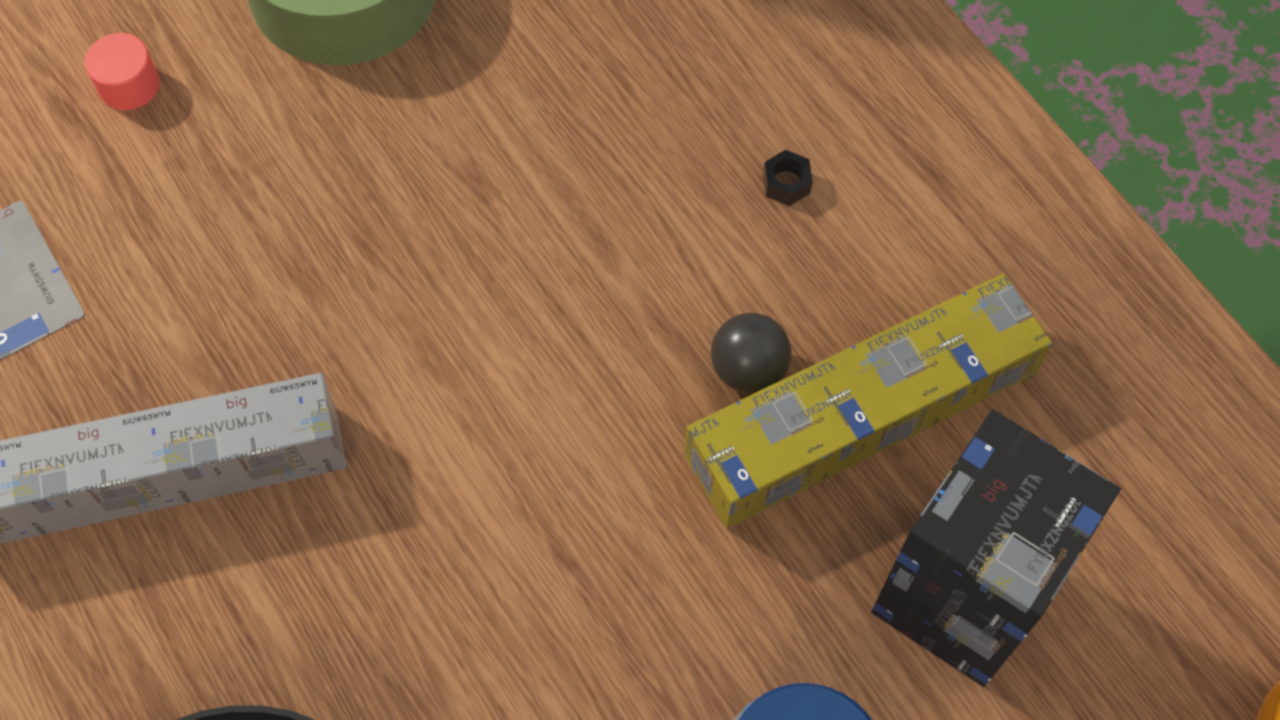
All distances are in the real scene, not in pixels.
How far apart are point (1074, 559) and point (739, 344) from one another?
8.50 inches

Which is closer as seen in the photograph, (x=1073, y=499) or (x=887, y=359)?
(x=1073, y=499)

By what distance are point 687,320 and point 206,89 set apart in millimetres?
316

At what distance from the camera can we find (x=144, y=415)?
0.835 m

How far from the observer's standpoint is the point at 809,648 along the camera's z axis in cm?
83.4

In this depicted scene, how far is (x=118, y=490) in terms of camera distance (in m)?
0.828

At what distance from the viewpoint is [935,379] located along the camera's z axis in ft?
2.801

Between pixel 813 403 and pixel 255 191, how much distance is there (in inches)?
13.44

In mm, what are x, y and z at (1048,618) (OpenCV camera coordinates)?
(207, 131, 842)

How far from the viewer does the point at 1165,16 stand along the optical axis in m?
1.886

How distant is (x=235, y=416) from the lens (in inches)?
32.88

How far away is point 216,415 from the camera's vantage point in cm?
83.5

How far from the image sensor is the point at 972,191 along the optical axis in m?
0.947

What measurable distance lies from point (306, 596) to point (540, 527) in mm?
123

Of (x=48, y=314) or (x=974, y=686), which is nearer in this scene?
(x=974, y=686)

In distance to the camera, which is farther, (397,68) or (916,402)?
(397,68)

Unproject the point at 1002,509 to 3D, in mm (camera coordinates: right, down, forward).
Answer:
(160, 66, 732)
